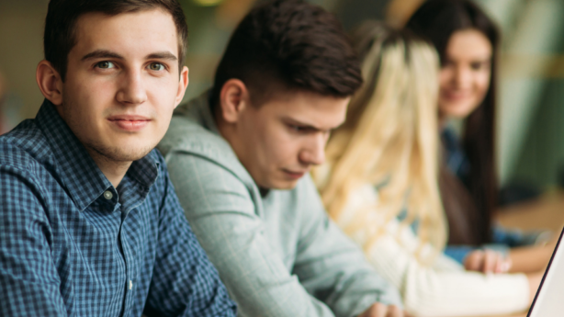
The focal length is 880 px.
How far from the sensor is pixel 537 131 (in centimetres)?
856

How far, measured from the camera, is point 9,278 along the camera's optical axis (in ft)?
3.30

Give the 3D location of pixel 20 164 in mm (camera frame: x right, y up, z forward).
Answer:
(-329, -8, 1097)

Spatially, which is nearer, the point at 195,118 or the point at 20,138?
the point at 20,138

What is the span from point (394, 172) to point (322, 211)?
1.15 ft

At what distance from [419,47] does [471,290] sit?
23.7 inches

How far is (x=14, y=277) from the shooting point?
1007 mm

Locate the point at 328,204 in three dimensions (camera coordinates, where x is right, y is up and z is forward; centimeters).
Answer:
(11, -11, 204)

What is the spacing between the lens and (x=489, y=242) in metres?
2.81

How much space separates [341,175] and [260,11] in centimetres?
49

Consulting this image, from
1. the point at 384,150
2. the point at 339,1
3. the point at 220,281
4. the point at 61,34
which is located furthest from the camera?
the point at 339,1

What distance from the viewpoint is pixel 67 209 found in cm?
115

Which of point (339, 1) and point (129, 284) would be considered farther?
point (339, 1)

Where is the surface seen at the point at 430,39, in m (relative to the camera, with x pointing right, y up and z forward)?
(0.43, 0.34, 2.60)

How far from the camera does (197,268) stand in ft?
4.57

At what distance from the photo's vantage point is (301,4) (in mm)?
1703

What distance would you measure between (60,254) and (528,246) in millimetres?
1761

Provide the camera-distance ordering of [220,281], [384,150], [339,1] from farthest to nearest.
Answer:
[339,1] → [384,150] → [220,281]

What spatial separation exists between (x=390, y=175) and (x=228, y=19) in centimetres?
575

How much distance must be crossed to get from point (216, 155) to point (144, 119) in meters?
0.38

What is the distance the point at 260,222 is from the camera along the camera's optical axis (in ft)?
5.12

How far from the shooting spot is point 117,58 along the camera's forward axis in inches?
45.8

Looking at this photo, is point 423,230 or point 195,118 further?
point 423,230
